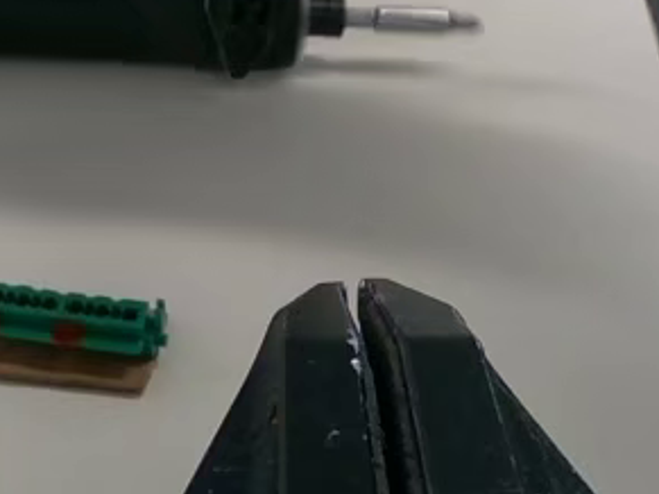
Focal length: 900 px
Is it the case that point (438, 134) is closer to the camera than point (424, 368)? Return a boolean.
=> false
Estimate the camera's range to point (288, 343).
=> The camera sees point (288, 343) at a depth of 0.075 m.
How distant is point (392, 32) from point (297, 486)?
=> The Euclidean distance from point (297, 486) to point (392, 32) measures 0.296 m.
